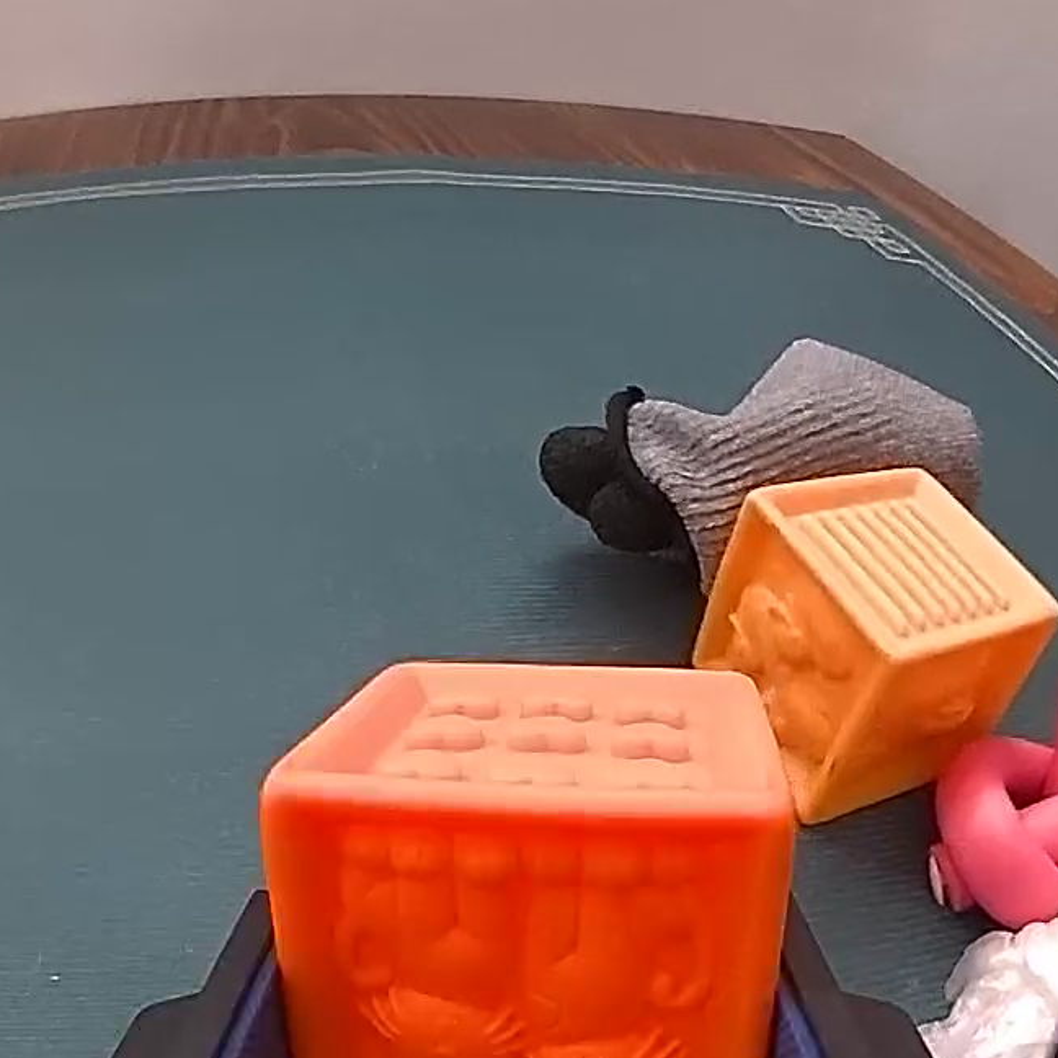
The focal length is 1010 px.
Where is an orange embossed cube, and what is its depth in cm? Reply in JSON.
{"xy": [528, 875], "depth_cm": 9.5}
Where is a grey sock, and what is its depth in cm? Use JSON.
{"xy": [828, 412], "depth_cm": 22.9}
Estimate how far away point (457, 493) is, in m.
0.282
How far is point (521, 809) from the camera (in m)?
0.095
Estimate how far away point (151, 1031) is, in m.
0.089
